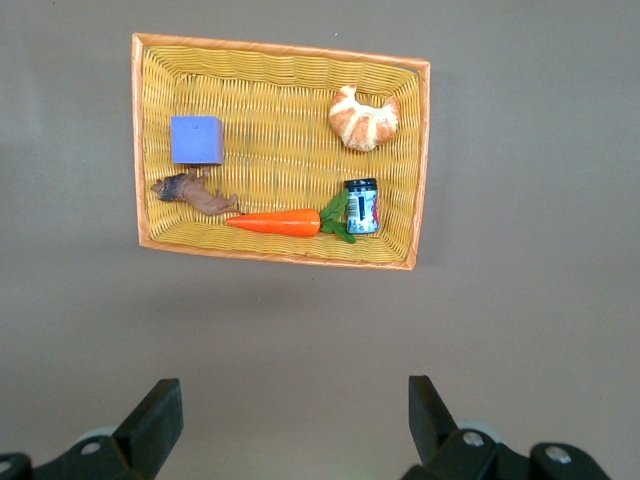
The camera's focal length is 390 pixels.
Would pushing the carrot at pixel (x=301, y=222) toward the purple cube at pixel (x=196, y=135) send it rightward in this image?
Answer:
No
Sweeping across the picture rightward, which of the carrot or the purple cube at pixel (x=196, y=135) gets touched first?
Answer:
The purple cube
